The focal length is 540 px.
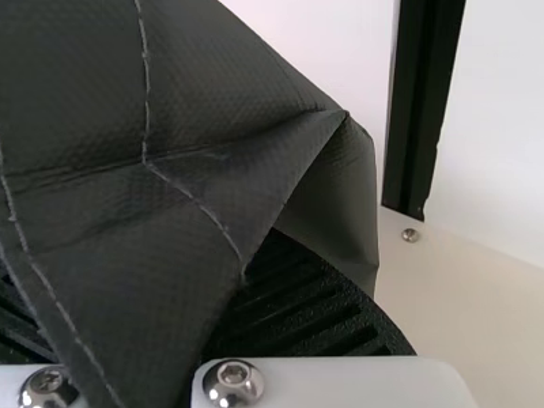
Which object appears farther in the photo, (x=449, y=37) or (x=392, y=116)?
(x=392, y=116)

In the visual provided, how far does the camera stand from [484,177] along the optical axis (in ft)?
1.341

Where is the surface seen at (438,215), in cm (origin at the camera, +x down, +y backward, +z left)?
(0.9, -46.4, -13.8)

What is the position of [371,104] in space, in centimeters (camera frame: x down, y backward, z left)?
(-7.7, -42.0, -7.6)

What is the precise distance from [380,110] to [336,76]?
1.67 inches

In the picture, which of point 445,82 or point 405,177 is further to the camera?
point 405,177

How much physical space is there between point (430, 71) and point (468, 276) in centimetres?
16.9

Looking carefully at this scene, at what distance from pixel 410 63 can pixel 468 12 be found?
0.178 ft

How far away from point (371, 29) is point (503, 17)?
0.278ft

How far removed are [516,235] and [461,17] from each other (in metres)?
0.185

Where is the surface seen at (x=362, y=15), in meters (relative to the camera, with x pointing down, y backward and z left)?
(-0.128, -0.367, -0.061)

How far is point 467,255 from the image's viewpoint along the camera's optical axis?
453 millimetres

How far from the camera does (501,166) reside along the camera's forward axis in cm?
39.4

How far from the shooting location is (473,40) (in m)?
0.337

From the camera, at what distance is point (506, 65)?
1.110 feet

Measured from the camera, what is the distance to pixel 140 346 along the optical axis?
0.234 ft

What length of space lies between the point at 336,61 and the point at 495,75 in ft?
0.371

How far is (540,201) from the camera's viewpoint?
1.304 feet

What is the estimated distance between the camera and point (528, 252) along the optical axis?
1.430ft

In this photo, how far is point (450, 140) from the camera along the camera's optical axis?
1.320ft

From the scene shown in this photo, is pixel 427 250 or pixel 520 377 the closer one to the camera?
pixel 520 377
